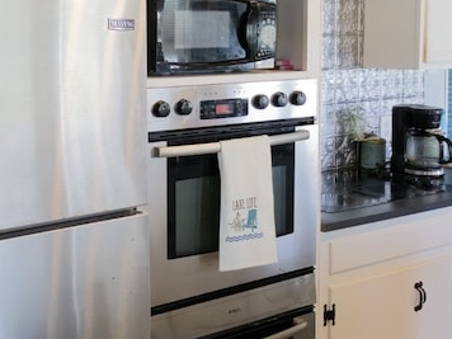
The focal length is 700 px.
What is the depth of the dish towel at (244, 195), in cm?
195.9
